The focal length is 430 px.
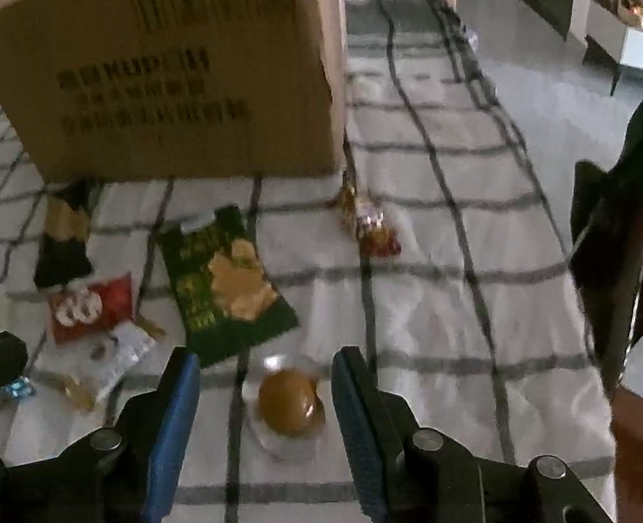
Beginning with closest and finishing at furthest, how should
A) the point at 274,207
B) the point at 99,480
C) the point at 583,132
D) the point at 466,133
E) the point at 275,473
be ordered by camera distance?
the point at 99,480 < the point at 275,473 < the point at 274,207 < the point at 466,133 < the point at 583,132

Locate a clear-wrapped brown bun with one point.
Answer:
(291,404)

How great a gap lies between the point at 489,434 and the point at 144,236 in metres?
0.21

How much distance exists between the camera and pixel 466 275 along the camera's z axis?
0.679ft

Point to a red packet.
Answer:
(88, 310)

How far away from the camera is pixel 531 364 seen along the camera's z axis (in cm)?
17.1

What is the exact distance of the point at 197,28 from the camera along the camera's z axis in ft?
0.60

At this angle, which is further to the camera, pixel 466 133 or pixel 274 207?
pixel 466 133

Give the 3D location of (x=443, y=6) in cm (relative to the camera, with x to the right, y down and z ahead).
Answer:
(15.6, -30.0, 43.8)

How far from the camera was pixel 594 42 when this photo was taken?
1.71 meters

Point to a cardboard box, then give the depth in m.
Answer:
(183, 62), 0.199 m

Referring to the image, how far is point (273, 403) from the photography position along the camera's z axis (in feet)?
0.54

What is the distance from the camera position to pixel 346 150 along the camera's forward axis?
27.7cm

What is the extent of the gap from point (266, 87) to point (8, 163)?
288 mm

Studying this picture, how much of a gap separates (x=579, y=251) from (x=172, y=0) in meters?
0.34

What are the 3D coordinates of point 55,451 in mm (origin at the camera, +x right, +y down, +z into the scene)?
(-119, 90, 157)

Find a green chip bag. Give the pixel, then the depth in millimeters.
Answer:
(224, 285), 202 millimeters

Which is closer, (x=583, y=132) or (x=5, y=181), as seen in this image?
(x=5, y=181)

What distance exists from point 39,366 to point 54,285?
2.18 inches

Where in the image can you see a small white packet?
(120, 352)

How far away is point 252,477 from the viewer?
15.3cm

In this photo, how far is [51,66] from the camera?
0.651 feet
